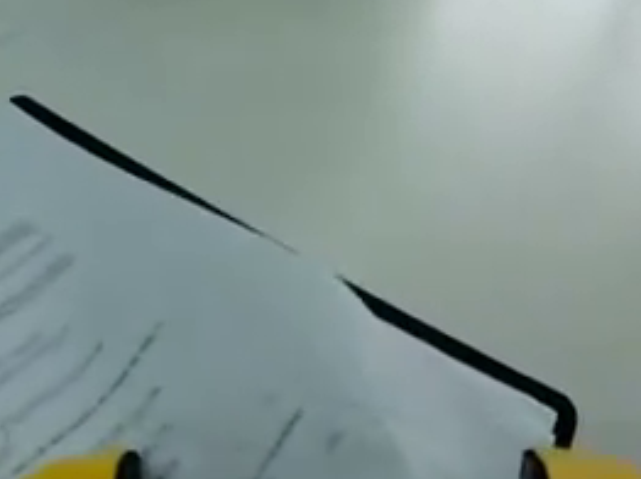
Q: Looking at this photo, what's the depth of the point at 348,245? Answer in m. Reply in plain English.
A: Along the camera's viewing axis, the point at 348,245 is 0.203 m out.
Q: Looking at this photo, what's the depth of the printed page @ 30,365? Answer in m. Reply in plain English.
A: Along the camera's viewing axis, the printed page @ 30,365 is 0.136 m out.
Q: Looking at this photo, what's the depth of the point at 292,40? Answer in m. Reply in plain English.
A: Along the camera's viewing axis, the point at 292,40 is 0.346 m out.
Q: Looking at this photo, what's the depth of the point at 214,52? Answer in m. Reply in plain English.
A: Along the camera's viewing axis, the point at 214,52 is 0.320 m out.
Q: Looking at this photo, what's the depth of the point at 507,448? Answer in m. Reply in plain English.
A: Along the camera's viewing axis, the point at 507,448 is 0.128 m out.
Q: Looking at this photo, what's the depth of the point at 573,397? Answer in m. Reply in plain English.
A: Along the camera's viewing axis, the point at 573,397 is 0.159 m out.
